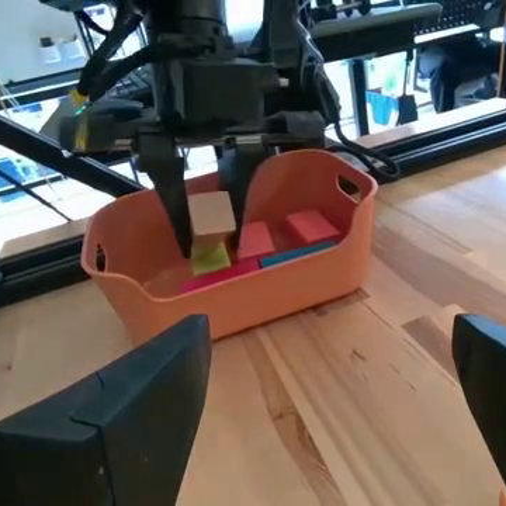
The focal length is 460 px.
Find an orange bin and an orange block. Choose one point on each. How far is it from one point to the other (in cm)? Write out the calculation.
Orange bin: pixel (152, 260), depth ≈ 40.0 cm
Orange block: pixel (311, 229), depth ≈ 37.9 cm
Difference in the image plane ≈ 14.0 cm
Depth difference = 40.0 - 37.9 = 2.1 cm
Distance = √(difference in the image plane² + depth difference²) = √(14.0² + 2.1²) = 14.2 cm
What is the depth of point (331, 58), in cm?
84.4
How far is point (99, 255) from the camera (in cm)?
34.0
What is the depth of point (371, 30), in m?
0.846
